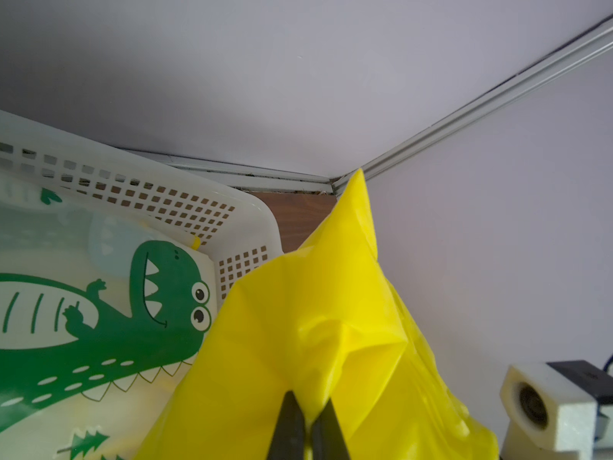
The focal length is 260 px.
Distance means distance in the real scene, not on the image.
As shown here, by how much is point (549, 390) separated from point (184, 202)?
0.306m

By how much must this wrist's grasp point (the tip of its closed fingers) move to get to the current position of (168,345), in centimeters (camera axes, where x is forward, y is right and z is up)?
(13.3, -12.3, -4.0)

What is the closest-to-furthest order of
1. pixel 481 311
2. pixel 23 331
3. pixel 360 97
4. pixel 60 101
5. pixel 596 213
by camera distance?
1. pixel 23 331
2. pixel 60 101
3. pixel 360 97
4. pixel 596 213
5. pixel 481 311

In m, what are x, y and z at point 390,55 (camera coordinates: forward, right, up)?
(0.311, 0.098, 0.189)

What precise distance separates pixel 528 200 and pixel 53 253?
2.180ft

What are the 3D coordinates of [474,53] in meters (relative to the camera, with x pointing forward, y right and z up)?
(0.359, 0.226, 0.222)

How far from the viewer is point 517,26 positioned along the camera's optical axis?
1.090 feet

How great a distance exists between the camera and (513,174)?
49.4 centimetres

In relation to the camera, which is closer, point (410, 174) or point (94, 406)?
point (94, 406)

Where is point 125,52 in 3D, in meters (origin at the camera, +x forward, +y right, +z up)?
(0.207, -0.138, 0.127)

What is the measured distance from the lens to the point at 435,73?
1.239 ft

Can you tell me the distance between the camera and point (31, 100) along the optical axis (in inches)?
8.56

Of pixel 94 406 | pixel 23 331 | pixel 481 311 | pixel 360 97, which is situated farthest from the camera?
pixel 481 311

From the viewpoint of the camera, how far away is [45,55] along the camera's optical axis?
0.190m

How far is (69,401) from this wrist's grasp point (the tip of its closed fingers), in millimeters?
179

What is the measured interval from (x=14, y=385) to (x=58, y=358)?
2.1 cm

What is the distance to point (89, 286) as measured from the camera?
189 millimetres

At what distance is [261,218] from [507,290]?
1.708 ft

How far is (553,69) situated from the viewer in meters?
0.416

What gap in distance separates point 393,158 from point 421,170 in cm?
7.0

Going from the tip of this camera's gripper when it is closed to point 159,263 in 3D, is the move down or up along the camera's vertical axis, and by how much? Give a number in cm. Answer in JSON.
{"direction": "up", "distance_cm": 2.6}

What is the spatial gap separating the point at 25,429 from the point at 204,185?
0.199 metres

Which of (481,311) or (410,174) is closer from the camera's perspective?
(481,311)

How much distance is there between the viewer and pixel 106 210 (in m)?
0.234

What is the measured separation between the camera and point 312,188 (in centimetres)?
60.5

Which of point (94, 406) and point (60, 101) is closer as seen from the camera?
point (94, 406)

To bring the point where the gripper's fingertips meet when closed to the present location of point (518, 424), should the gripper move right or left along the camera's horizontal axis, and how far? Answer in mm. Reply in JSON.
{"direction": "right", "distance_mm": 119}
